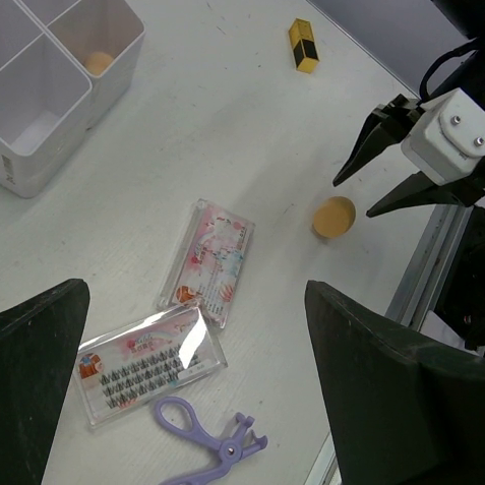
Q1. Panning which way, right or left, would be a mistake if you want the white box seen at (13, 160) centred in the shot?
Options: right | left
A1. right

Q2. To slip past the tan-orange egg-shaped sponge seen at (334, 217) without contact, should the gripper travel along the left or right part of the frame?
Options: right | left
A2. left

